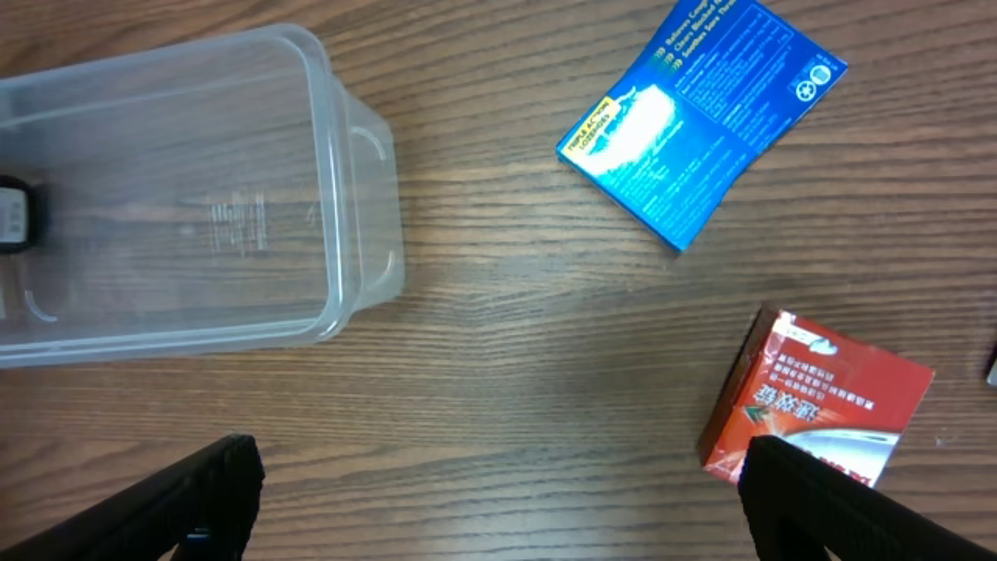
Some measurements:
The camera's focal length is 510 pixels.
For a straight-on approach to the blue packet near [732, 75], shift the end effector 110 millimetres to the right and 60 millimetres up.
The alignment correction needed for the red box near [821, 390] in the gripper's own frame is 149 millimetres to the right and 70 millimetres down.
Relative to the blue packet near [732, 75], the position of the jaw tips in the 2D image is lower.
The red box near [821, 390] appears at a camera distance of 228 millimetres.
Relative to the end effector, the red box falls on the right.
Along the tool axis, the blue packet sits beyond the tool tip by 181 millimetres.
